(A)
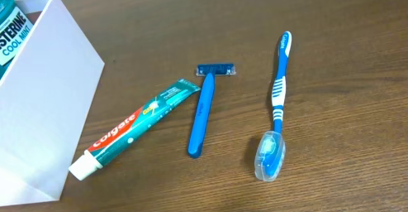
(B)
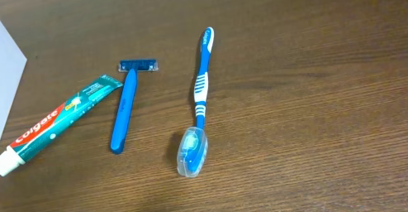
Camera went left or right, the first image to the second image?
right
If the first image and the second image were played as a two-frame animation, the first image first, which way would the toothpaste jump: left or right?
left
